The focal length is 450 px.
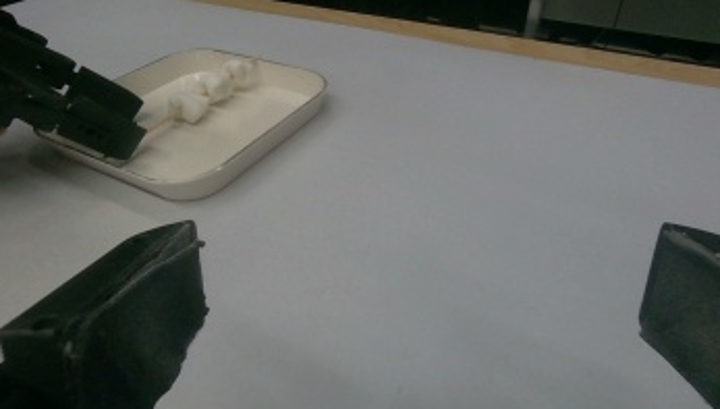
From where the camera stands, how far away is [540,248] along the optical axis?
0.706ft

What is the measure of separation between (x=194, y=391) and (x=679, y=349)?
6.13 inches

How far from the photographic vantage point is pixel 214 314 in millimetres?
194

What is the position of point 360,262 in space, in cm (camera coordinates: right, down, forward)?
(0.0, 2.8, 21.3)

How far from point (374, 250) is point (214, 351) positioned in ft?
0.28

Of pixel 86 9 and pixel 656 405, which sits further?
pixel 86 9

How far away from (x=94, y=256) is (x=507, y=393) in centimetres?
20.0

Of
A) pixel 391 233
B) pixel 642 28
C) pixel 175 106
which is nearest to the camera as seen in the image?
pixel 391 233

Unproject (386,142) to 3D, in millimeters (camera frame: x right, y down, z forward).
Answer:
(18, -40, 292)

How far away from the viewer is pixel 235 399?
0.17 meters

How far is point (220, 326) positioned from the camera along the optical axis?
0.19 m

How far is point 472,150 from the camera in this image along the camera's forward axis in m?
0.28

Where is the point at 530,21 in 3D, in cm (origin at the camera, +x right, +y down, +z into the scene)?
(59.7, -64.0, 156.7)

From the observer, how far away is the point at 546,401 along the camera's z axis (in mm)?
158

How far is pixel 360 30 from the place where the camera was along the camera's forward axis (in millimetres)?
456

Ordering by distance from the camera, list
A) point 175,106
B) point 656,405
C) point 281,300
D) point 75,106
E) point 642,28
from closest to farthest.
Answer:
point 656,405 → point 281,300 → point 75,106 → point 175,106 → point 642,28

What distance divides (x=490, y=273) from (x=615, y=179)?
109mm

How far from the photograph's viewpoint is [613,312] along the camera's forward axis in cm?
18.5

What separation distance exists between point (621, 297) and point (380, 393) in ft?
0.37

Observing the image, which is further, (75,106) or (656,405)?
(75,106)

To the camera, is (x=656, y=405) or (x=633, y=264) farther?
(x=633, y=264)

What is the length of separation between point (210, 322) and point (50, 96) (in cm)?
15.8

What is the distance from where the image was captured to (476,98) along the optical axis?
1.096 feet
